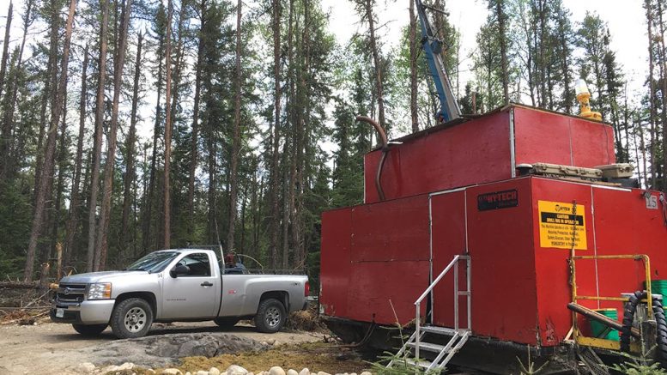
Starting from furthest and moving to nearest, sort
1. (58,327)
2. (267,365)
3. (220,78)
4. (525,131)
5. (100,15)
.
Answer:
(220,78), (100,15), (58,327), (267,365), (525,131)

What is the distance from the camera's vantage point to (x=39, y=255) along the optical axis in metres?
37.4

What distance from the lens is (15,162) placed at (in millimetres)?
35062

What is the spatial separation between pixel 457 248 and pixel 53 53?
27.3m

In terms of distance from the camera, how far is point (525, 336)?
582 cm

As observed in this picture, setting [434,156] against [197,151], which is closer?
[434,156]

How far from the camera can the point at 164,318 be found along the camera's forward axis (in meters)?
10.9

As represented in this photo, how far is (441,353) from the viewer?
20.3 feet

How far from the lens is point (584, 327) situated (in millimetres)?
5953

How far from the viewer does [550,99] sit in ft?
113

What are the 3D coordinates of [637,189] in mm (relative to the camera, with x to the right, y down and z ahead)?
(4451, 25, 7035)

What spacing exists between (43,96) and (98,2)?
408 inches

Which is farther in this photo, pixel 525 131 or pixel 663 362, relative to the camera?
pixel 525 131

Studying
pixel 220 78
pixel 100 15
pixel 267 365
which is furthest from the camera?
pixel 220 78

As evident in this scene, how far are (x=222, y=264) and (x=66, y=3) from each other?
67.5 feet

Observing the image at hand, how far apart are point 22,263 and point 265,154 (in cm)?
1669

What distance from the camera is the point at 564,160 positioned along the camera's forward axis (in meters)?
7.29

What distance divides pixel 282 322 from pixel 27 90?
1231 inches

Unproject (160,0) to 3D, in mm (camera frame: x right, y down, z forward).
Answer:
(-9352, -10093, 25906)

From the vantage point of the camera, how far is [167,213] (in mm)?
23312

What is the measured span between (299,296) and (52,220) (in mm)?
32772

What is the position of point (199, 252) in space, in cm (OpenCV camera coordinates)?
(-332, 162, 1191)

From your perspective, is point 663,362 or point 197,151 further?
point 197,151
